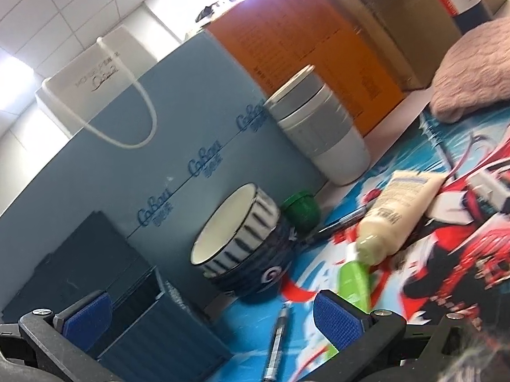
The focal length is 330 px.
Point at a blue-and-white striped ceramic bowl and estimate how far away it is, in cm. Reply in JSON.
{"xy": [244, 253], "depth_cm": 31.7}
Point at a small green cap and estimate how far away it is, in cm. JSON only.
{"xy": [300, 208], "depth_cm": 37.1}
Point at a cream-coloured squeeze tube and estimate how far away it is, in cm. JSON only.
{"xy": [396, 217], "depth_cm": 22.8}
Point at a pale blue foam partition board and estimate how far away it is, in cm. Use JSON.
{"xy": [179, 133], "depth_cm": 40.1}
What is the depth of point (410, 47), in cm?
39.6
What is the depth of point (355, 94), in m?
0.460
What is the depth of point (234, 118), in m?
0.414
